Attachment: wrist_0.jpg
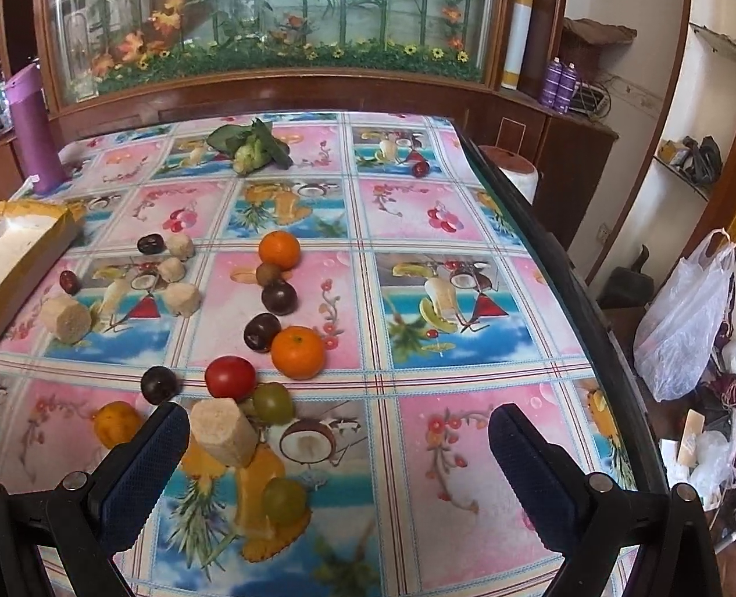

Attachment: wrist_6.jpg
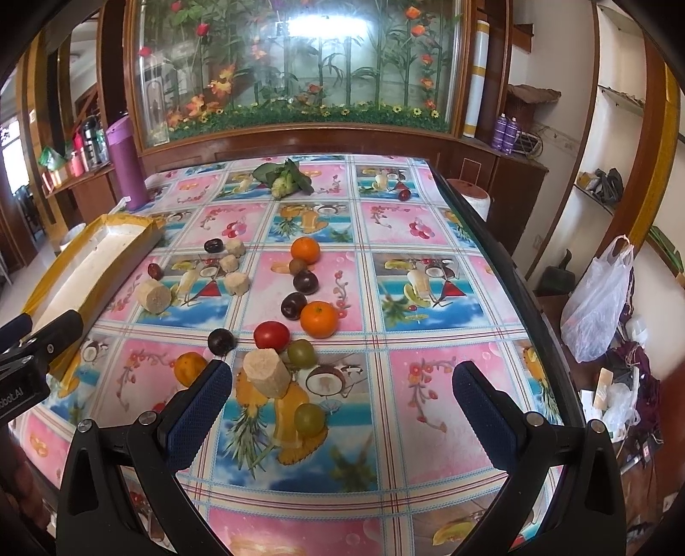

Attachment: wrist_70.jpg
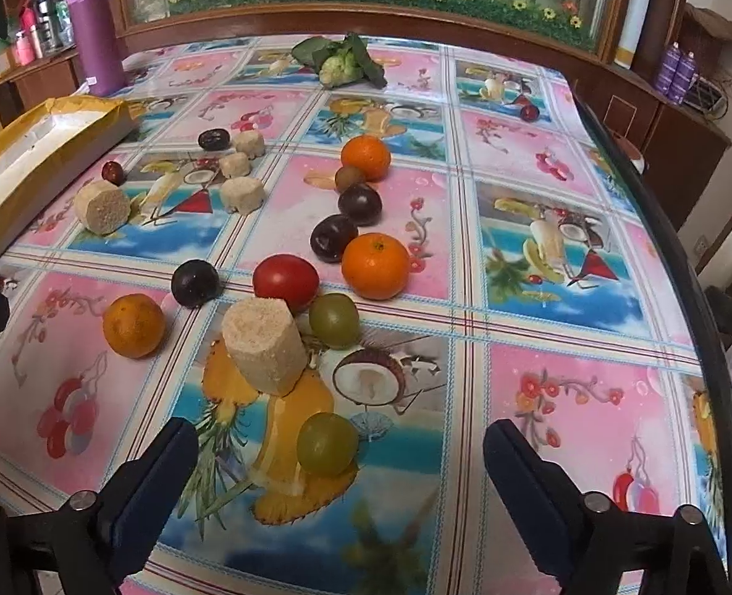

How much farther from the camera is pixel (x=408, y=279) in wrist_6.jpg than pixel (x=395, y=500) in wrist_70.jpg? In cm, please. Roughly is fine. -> 17
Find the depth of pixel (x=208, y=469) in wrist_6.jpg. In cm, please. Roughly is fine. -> 15
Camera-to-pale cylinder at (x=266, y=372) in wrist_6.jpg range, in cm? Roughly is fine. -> 18
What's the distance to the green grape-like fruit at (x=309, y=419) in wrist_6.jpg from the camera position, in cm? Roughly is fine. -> 17
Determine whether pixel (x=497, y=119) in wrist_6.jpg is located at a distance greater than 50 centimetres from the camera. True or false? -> True.
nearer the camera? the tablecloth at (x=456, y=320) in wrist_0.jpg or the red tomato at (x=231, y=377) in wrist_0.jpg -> red tomato
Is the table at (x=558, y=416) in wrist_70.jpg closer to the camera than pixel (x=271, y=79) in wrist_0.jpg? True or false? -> True.
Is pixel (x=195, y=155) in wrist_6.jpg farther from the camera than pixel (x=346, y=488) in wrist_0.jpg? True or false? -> True.
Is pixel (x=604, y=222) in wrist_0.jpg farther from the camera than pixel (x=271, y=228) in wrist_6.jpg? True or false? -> True.
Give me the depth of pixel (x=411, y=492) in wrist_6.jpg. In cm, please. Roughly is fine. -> 14
